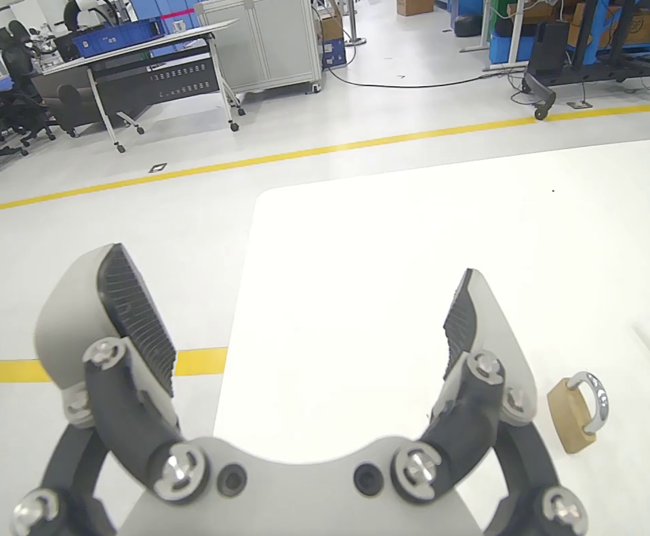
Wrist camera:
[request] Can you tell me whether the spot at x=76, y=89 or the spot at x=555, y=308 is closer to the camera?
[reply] spot at x=555, y=308
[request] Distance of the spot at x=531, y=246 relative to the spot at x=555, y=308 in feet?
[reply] 0.3
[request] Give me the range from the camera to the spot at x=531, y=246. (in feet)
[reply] 1.2
